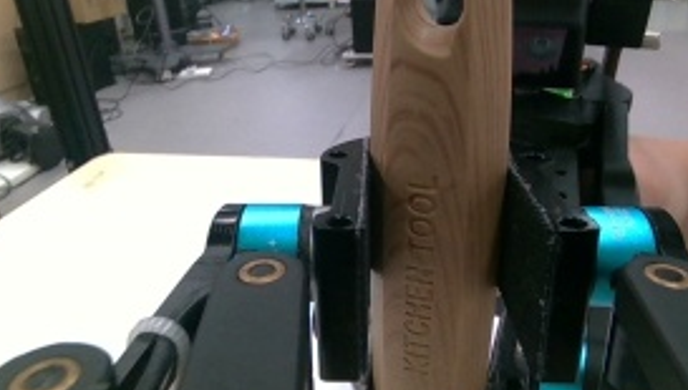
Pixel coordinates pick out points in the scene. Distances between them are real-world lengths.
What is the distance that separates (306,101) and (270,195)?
222.3 cm

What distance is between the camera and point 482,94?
8.3 centimetres

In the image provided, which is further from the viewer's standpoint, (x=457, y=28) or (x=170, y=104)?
(x=170, y=104)

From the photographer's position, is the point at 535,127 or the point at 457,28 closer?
the point at 457,28

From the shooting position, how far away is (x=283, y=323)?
63 millimetres

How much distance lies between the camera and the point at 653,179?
0.21 m

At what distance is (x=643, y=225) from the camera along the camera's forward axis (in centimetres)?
7.8

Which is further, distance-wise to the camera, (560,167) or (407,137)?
(560,167)

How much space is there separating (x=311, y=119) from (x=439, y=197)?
2453 mm

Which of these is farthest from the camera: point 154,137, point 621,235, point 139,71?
point 139,71

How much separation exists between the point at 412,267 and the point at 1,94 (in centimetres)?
331.6

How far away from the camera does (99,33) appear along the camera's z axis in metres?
3.15

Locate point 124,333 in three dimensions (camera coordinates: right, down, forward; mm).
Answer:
(-150, 95, 392)

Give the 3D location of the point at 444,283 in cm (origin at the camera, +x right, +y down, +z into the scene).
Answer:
(1.7, 1.5, 9.3)

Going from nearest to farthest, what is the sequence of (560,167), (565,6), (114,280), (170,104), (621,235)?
(621,235)
(565,6)
(560,167)
(114,280)
(170,104)

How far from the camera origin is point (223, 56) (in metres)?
3.60

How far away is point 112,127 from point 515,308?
2780 millimetres

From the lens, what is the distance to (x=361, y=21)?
10.159 feet

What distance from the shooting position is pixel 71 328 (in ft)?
1.31

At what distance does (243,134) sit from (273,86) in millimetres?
663

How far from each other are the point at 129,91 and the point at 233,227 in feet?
10.78

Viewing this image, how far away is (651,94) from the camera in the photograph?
2.50 metres

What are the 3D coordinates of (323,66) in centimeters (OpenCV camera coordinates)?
(-11.8, -77.9, 328.7)
